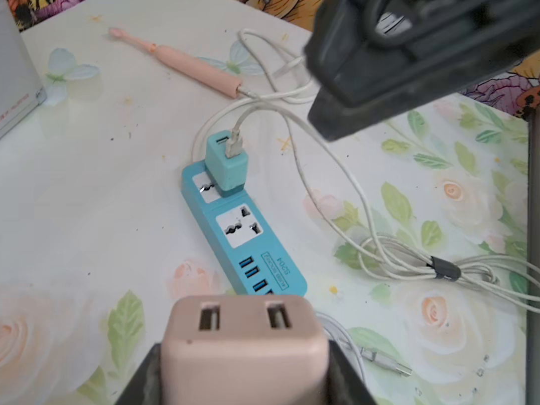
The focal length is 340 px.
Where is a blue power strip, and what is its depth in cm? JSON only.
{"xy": [259, 267], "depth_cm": 29.1}
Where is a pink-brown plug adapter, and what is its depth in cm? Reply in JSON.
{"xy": [242, 346], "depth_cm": 7.5}
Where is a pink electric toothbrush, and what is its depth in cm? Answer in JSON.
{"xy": [215, 78], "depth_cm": 46.7}
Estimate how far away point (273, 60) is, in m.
0.530
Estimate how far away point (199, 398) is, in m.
0.074
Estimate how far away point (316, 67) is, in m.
0.072
